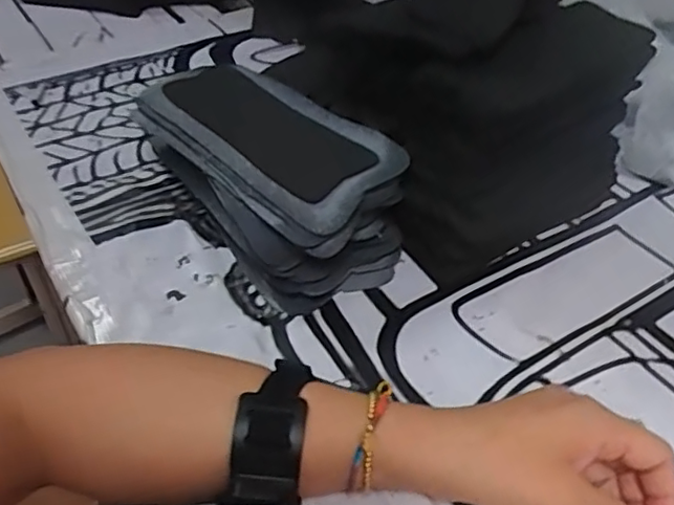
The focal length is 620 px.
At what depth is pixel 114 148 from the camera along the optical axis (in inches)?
23.89

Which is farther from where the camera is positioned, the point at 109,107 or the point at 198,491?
the point at 109,107

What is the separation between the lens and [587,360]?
1.392ft

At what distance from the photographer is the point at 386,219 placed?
18.27 inches

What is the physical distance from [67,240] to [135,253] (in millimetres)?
65

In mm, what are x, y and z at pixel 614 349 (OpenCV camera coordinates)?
(192, 67, 432)

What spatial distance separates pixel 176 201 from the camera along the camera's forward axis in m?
0.541

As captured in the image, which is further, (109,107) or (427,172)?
(109,107)

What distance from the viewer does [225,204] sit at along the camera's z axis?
18.13 inches

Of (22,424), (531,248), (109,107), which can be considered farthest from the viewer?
(109,107)

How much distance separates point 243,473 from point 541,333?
23.6cm

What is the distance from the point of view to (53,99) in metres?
0.679

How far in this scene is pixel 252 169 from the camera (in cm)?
44.9

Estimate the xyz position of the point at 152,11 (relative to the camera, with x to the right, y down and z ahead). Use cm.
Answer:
(-27.2, -35.7, 91.5)

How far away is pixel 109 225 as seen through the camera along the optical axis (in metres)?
0.516

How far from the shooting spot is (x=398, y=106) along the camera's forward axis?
44.9 centimetres

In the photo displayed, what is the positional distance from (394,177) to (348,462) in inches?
7.99

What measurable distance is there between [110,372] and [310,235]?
15.1 centimetres

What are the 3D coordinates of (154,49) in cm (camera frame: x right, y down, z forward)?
(-23.1, -25.7, 78.6)

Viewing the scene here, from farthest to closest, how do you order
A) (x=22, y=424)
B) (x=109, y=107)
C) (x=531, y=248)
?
1. (x=109, y=107)
2. (x=531, y=248)
3. (x=22, y=424)

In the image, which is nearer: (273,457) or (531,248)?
(273,457)

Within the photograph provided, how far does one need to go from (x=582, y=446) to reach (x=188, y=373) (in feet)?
0.681

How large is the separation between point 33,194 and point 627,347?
496mm
